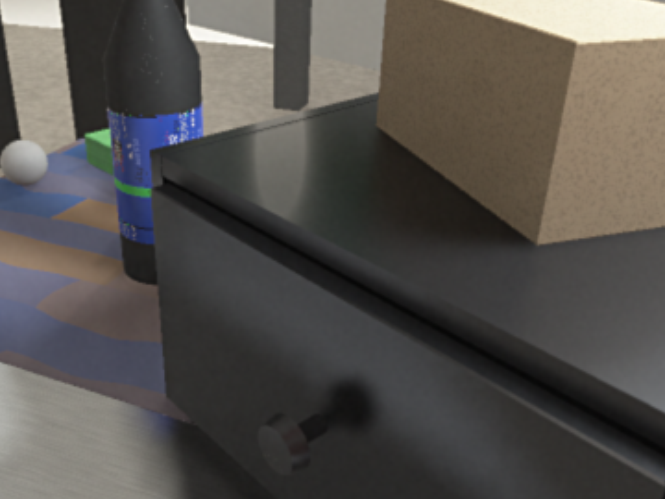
- the ball seen at (23, 163) to point (427, 427) straight line (centimetres): 62.0
- camera range to the ball seen at (23, 163) (centimetres): 75.6
- closer: the box seen at (569, 100) or the bottle seen at (146, 80): box
- dist point (213, 405) to the box seen at (569, 100) (centimetres): 25.3
- spatial distance the bottle seen at (146, 80) to point (606, 446) (centimetres): 41.5
- depth of point (63, 315) (centimetres): 56.3
